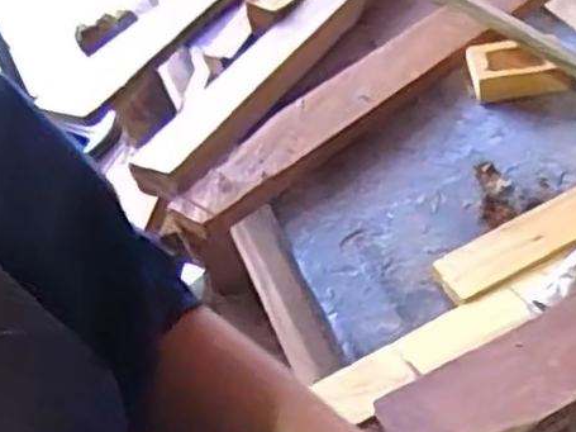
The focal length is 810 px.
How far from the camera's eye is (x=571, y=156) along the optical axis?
71.6cm

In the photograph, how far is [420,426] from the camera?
0.495 meters

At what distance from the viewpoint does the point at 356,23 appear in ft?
3.096

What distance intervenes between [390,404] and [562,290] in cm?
15.4

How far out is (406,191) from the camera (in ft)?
2.377

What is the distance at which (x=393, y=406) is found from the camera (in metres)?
0.511

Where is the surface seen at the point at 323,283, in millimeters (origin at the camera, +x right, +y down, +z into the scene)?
(29, 54, 657)

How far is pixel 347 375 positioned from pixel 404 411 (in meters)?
0.056

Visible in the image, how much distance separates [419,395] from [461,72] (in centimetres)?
43.3

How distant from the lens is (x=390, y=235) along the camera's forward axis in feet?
2.248

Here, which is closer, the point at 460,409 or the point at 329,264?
the point at 460,409

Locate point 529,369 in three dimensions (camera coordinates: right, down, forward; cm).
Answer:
(15.8, 10.0, 51.3)

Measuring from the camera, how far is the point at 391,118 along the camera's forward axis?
0.816 meters

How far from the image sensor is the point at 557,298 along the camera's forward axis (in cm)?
55.6

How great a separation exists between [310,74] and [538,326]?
43.6cm

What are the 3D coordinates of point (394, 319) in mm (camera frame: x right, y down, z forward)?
(81, 79, 609)

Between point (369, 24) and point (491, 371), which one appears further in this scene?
point (369, 24)

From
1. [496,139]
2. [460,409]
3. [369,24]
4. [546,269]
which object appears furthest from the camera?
[369,24]

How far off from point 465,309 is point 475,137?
0.793 feet

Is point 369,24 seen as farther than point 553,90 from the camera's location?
Yes

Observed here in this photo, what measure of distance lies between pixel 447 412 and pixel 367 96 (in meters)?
0.387

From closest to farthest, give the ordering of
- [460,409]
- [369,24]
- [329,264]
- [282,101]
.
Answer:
[460,409] < [329,264] < [282,101] < [369,24]

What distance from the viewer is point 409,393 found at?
1.694ft
